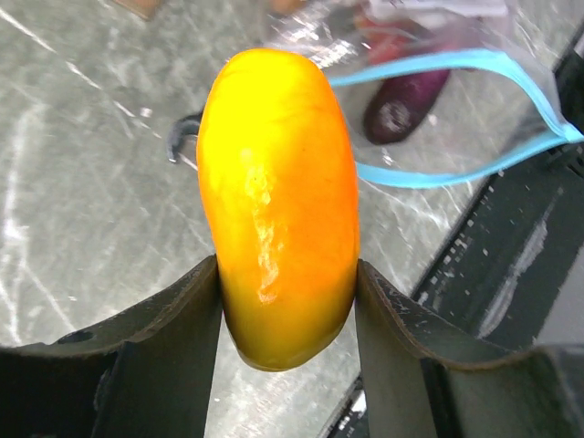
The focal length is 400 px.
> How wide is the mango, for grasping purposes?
2 in
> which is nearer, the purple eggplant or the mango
The mango
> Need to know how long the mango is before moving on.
4 in
